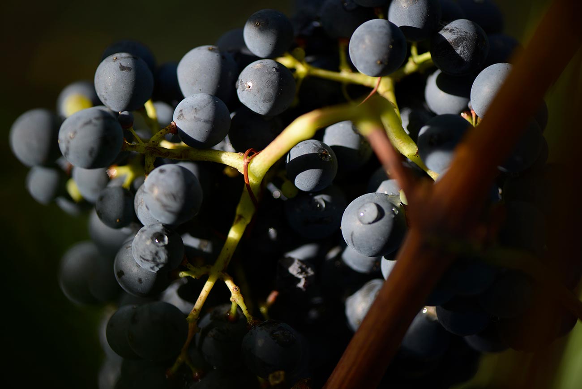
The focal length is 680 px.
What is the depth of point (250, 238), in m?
0.17
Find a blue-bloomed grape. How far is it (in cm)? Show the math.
Position in the image: (374, 225)
Endpoints: (343, 213), (403, 235)
Size in the image = √((403 - 343)² + (235 - 213)²) = 64 px
Physical size ≈ 1.4 cm
Depth = focal length · physical size / size in the image = 680 · 1.4 / 64 = 14.9 cm
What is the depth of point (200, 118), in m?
0.15
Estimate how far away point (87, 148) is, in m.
0.15
